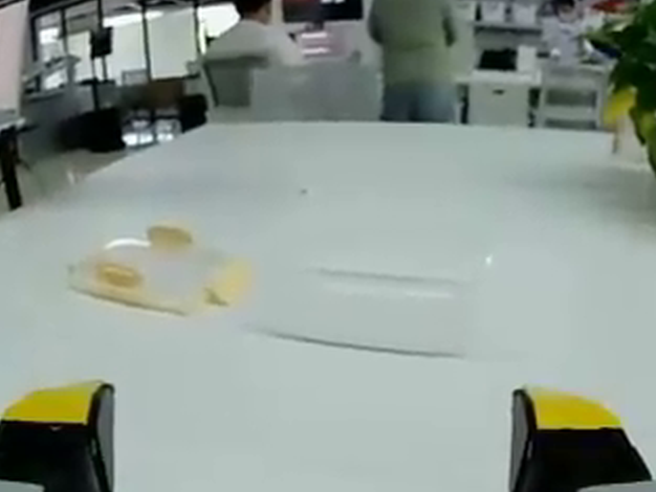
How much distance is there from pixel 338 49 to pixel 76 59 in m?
3.613

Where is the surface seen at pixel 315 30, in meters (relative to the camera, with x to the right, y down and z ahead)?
(-0.084, -1.685, 3.192)

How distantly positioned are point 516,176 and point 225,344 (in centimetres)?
57.2

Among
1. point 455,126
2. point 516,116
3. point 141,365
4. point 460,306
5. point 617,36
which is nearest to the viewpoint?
point 141,365

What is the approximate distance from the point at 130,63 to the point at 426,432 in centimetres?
630.5

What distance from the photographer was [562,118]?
2.662 metres

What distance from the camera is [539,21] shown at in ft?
14.726

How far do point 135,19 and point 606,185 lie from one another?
6169mm

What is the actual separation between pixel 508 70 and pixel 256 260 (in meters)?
5.275

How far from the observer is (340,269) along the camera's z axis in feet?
1.475

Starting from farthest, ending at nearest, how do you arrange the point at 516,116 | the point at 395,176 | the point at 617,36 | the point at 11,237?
the point at 516,116, the point at 395,176, the point at 11,237, the point at 617,36

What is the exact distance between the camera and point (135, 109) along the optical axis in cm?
505.0

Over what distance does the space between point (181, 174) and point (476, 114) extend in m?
2.524

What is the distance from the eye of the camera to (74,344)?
33.0 cm

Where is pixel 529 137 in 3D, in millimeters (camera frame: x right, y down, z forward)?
(494, -253, 982)

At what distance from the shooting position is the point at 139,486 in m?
0.213

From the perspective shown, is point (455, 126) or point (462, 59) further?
point (462, 59)

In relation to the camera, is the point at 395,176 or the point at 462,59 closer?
the point at 395,176

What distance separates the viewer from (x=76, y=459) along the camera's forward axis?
0.072 metres

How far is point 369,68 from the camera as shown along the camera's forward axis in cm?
149.4

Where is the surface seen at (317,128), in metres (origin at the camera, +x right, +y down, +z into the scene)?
(-0.026, -0.304, 1.127)

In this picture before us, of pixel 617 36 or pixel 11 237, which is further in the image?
pixel 11 237

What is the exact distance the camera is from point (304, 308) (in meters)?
0.387
